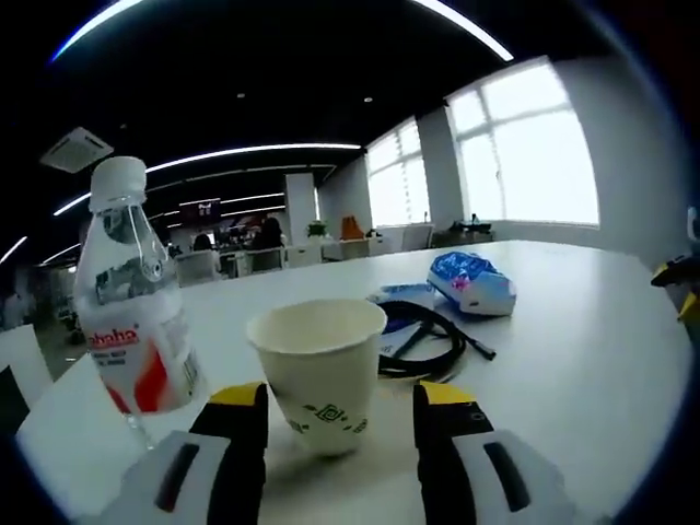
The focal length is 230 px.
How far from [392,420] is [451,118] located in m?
3.647

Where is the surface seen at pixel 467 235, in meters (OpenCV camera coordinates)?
(1.242, -0.438, 2.142)

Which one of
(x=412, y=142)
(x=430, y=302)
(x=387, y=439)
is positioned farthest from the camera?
(x=412, y=142)

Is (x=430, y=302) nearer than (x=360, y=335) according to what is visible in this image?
No

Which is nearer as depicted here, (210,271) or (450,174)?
(210,271)

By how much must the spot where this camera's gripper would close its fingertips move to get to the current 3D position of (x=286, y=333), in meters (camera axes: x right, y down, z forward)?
(-0.034, -0.018, 0.009)

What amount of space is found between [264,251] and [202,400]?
273.1cm

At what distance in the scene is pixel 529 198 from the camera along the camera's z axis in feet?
5.886

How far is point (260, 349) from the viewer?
95 mm

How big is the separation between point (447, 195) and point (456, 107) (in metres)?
1.380

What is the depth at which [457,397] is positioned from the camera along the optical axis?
0.086 m

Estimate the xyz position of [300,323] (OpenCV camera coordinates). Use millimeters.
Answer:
(-29, 28, 140)

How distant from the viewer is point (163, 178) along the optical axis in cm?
360.3

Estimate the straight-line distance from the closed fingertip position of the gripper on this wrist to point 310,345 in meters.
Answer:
0.026

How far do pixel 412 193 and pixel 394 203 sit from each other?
20.64 inches

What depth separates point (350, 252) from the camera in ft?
11.371

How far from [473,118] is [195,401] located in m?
3.481

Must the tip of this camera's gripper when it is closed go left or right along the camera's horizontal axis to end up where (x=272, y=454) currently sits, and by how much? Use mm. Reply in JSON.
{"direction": "left", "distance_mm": 45}

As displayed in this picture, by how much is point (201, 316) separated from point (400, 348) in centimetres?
40.8

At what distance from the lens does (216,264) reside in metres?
2.492

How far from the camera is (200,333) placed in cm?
32.8

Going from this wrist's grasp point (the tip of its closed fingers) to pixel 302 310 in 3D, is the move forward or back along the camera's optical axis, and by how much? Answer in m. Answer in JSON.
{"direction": "forward", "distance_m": 0.020}

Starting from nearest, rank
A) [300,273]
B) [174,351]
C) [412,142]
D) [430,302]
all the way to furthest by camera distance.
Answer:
1. [174,351]
2. [430,302]
3. [300,273]
4. [412,142]

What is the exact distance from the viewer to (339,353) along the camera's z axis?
0.296 ft

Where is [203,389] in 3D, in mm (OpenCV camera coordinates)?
(-74, 58, 93)

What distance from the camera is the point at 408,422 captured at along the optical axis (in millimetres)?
134

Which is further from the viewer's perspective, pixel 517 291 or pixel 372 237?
pixel 372 237
